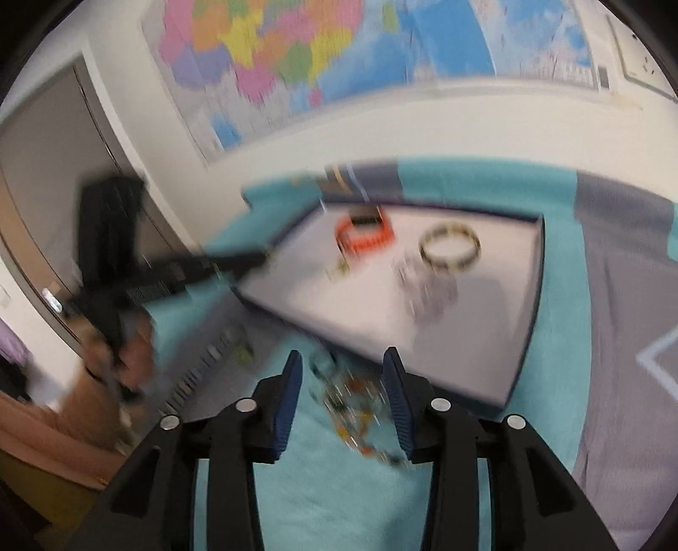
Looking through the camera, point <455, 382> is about 15.0 cm away.
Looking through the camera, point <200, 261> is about 16.2 cm away.
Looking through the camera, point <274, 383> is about 9.1 cm away.
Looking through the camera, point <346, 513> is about 11.4 cm away.
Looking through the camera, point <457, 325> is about 17.9 cm away.
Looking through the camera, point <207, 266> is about 16.5 cm away.
